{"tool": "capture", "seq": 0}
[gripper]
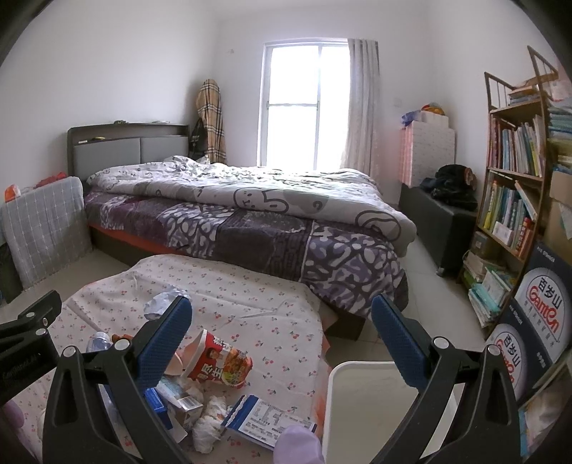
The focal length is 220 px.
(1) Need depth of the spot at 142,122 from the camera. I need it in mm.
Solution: 1604 mm
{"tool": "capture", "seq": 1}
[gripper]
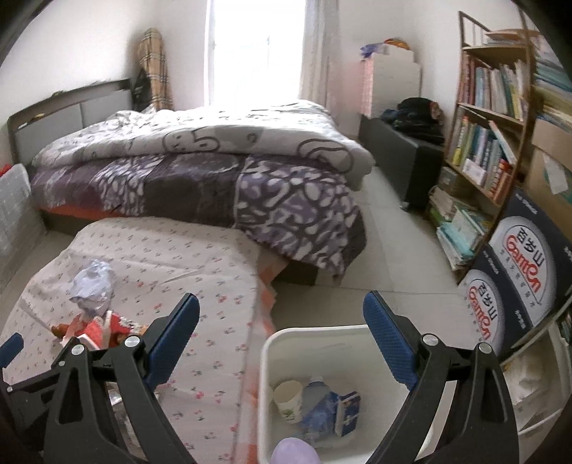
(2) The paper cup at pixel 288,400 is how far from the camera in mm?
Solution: 335 mm
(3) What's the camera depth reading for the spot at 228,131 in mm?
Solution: 556 mm
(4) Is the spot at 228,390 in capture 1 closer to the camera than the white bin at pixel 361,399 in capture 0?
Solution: Yes
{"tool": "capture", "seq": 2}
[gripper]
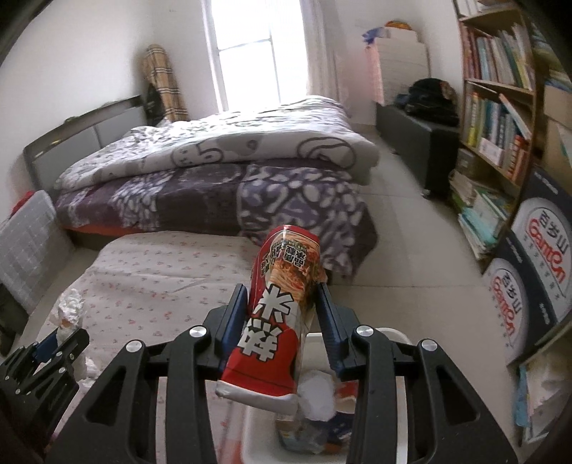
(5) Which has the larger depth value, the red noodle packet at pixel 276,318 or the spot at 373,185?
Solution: The spot at 373,185
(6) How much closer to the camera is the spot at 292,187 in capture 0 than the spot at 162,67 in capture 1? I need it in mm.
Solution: 984 mm
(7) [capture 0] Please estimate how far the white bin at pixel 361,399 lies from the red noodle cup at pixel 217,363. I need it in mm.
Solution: 276 mm
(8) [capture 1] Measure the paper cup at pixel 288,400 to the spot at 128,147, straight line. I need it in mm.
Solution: 906 mm
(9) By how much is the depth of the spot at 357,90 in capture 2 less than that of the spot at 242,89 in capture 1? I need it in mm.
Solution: 305 mm
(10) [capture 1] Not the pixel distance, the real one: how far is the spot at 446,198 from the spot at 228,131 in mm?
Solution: 960 mm
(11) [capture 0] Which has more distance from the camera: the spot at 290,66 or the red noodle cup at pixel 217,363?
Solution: The spot at 290,66
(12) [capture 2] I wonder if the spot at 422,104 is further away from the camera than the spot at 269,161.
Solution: Yes
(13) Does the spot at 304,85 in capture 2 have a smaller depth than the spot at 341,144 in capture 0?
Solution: Yes
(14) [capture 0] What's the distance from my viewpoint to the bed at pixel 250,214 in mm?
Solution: 724 mm
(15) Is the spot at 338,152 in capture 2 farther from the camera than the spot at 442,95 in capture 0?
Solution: No
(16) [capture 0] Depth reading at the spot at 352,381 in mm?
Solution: 315 mm
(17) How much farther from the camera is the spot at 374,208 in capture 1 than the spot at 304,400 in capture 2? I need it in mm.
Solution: 775 mm
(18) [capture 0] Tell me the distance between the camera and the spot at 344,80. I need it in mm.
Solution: 2057 mm
